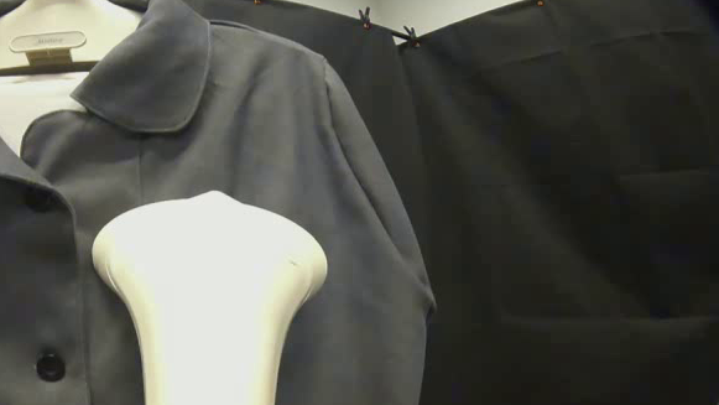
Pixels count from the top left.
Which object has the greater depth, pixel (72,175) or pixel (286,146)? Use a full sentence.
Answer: As for pixel (72,175) and pixel (286,146), the farther away is pixel (286,146).
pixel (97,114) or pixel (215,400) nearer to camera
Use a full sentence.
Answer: Measured from the camera, the closer of pixel (97,114) and pixel (215,400) is pixel (215,400).
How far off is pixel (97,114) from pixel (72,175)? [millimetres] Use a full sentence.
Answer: A string stretched from pixel (72,175) to pixel (97,114) would measure 42 mm.
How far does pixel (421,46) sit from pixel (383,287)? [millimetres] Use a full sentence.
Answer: The distance from pixel (383,287) to pixel (421,46) is 1276 mm.
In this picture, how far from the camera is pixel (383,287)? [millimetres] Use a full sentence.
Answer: The distance from the camera to pixel (383,287) comes out to 221 mm.
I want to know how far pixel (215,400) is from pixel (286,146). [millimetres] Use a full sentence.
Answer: distance from pixel (215,400) to pixel (286,146) is roughly 178 mm
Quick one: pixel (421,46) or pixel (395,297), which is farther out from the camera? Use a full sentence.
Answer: Between pixel (395,297) and pixel (421,46), the greater distance from the camera belongs to pixel (421,46).
